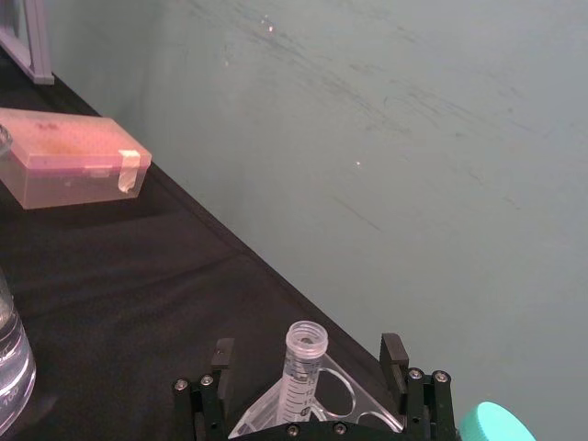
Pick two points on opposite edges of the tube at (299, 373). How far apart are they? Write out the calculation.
Real span ≈ 1.6 cm
Edges: (283, 371), (318, 376)
Span in pixels = sqrt((318 - 283)^2 + (376 - 371)^2) = 35 px
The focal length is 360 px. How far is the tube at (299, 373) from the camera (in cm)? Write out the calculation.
Distance = focal length * real span / span in pixels = 360 * 1.6 / 35 = 16.5 cm
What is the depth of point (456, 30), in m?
0.566
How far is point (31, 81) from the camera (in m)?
0.501
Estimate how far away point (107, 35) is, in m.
0.997
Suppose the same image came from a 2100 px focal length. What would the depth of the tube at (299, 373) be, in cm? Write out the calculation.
Distance = focal length * real span / span in pixels = 2100 * 1.6 / 35 = 96.0 cm
